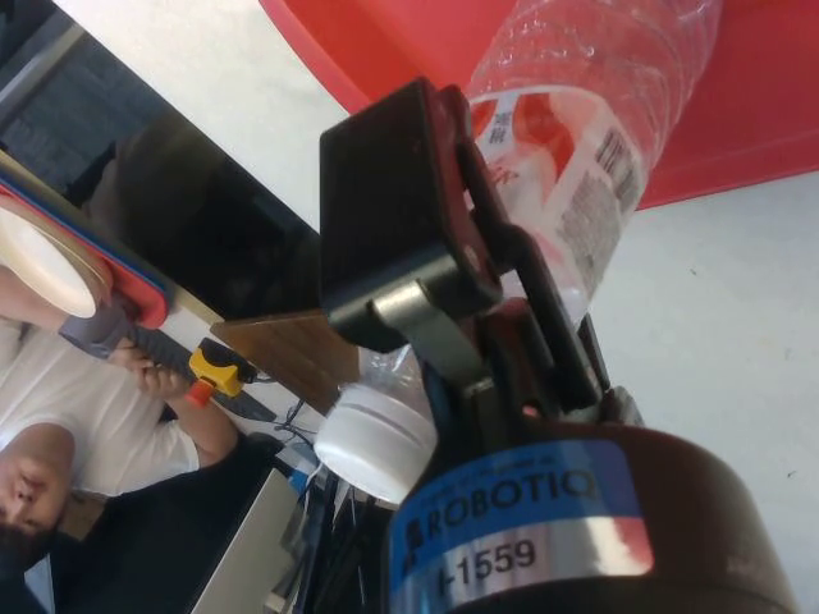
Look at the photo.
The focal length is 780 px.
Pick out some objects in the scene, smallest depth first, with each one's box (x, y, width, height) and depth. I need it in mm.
1. red tray: [261, 0, 558, 207]; 339 mm
2. brown wooden board: [211, 311, 147, 103]; 1042 mm
3. red tray: [0, 164, 171, 165]; 1143 mm
4. white bowl: [0, 194, 111, 123]; 1166 mm

